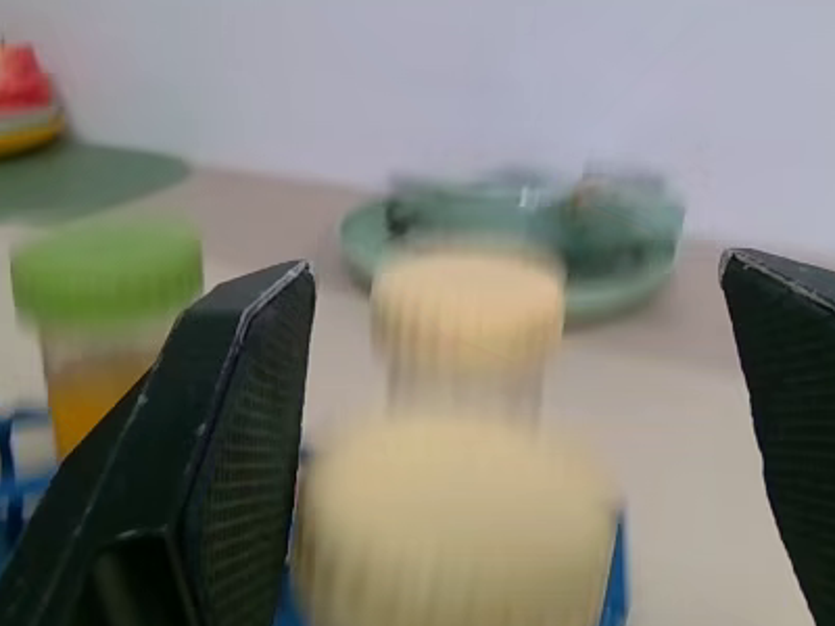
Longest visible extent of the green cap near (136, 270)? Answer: 33 millimeters
